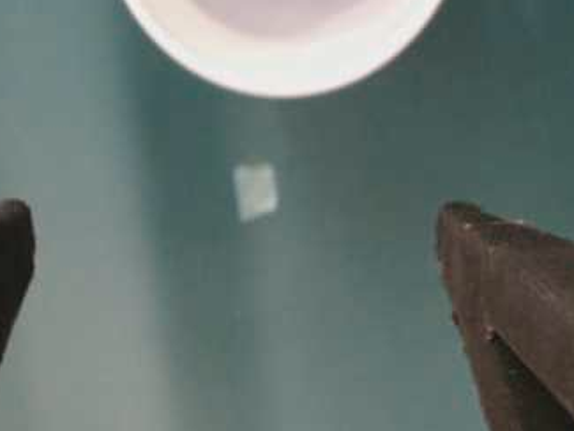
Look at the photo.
Which is nearer to us in this shot, the point at (341, 62) or the point at (22, 424)? Reply in plain English. Pretty sure it's the point at (341, 62).
What's the as-the-crow-flies distance from the point at (50, 152) to the point at (331, 188)? Reply in plain English. The distance is about 9.1 centimeters.
From this vantage point, how far off is the point at (361, 50)? Reply in plain English. It's about 25.6 centimeters away.
What distance separates the point at (309, 278) from the camera? Reply in plain English. 36.5 centimeters or so.
